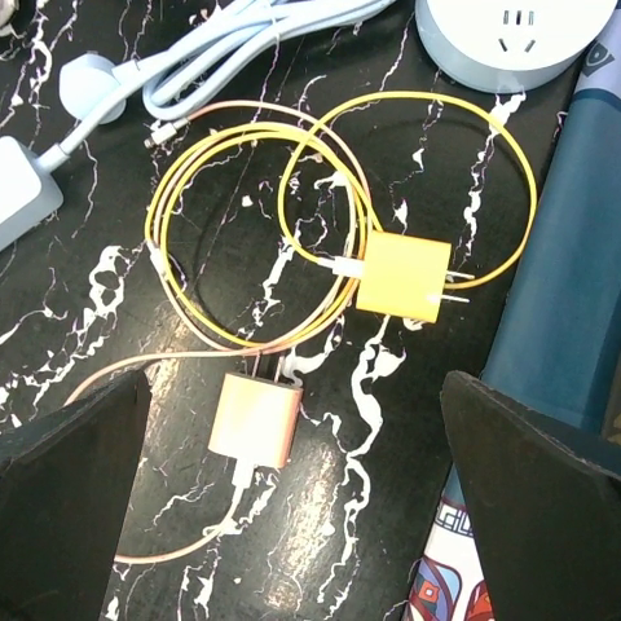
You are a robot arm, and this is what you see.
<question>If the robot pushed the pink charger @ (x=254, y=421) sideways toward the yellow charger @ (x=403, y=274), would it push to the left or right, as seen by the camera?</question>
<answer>right</answer>
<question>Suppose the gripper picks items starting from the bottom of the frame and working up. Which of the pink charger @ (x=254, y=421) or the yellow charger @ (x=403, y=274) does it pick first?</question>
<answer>the pink charger</answer>
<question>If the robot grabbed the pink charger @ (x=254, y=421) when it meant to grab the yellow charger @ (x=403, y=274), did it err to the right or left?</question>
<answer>left</answer>
